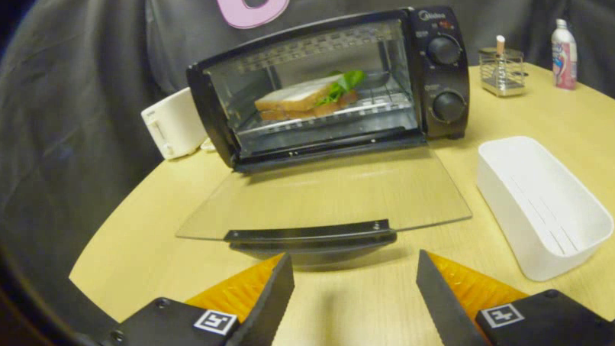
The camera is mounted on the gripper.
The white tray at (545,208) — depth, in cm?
The depth is 14.1 cm.
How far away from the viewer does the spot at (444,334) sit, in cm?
It's 7.4 cm away.
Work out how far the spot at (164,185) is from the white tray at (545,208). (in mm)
I get 643 mm.
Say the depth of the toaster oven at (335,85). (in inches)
11.9 in, roughly.
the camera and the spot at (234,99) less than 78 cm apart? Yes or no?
Yes
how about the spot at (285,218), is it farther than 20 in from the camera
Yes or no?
No
